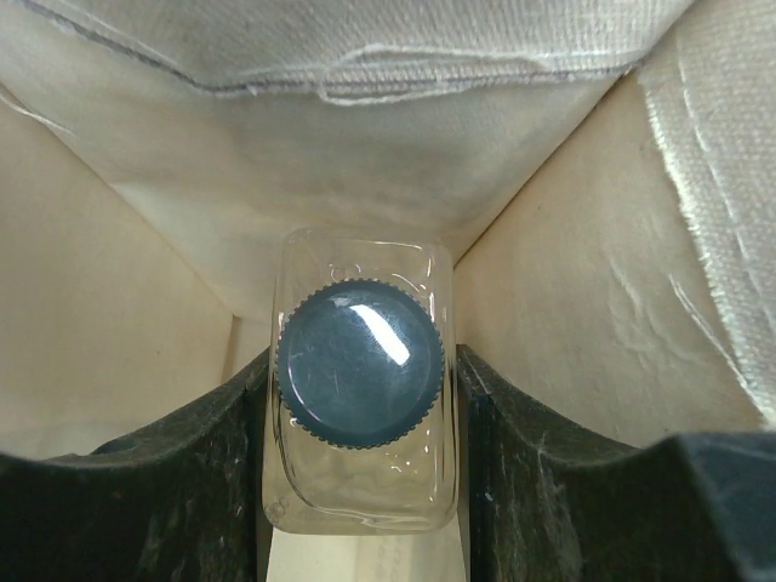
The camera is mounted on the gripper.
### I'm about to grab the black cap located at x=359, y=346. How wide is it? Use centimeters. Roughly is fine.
About 3 cm

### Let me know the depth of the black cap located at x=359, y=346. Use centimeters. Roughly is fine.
About 9 cm

